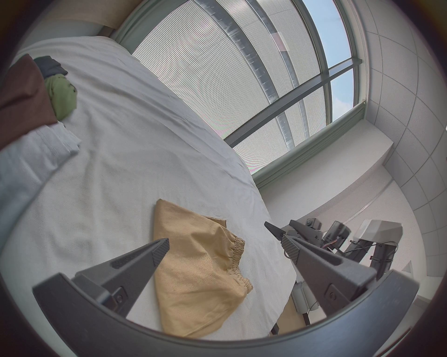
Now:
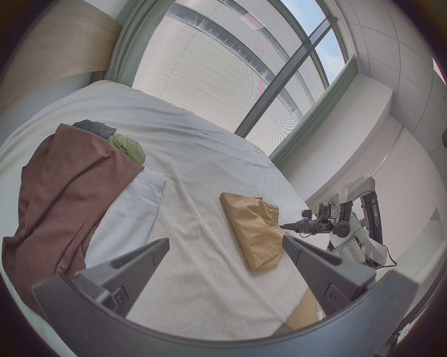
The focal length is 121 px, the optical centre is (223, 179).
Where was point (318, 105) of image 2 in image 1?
[314, 139]
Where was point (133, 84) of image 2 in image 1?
[134, 53]
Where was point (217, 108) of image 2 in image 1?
[213, 107]
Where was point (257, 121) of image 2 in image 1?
[251, 135]
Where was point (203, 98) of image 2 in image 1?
[201, 91]
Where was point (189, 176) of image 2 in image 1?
[119, 159]
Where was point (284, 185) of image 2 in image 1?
[261, 209]
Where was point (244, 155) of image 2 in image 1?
[224, 162]
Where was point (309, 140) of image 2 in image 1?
[297, 170]
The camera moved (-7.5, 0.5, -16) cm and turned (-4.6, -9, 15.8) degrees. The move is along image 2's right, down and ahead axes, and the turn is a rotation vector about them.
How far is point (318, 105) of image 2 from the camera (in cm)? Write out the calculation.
Match in image 1: (314, 139)
Lens distortion: too large to triangulate
Estimated depth ≈ 137.4 cm
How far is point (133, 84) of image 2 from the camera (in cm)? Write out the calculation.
Match in image 1: (134, 53)
Lens distortion: too large to triangulate
Estimated depth ≈ 74.0 cm
